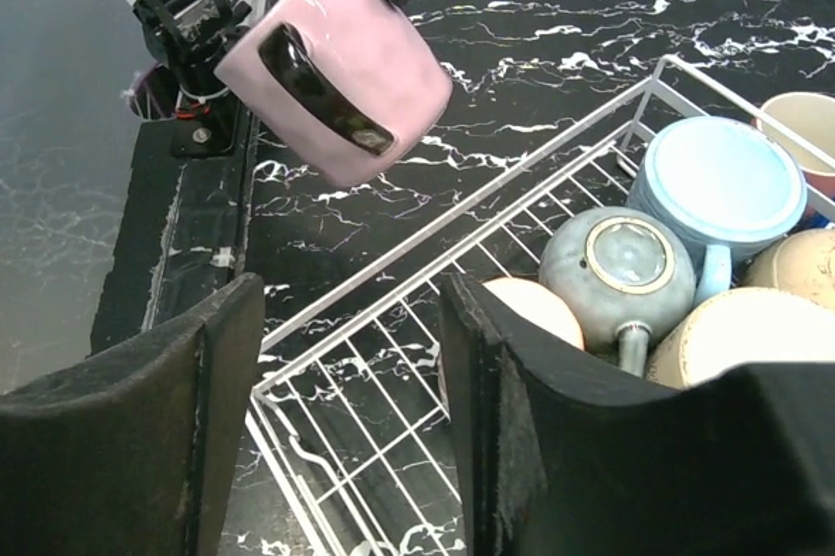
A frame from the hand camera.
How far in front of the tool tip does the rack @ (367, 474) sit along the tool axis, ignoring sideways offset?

36 millimetres

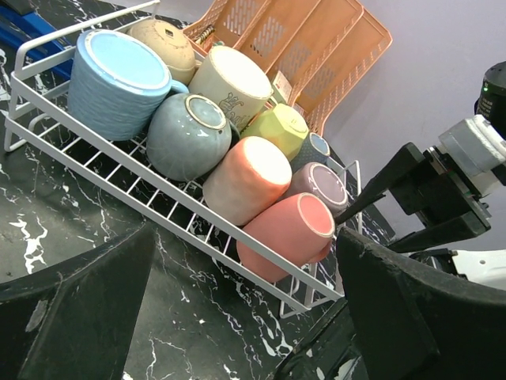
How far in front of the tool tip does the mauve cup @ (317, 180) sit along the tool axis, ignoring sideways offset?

204 millimetres

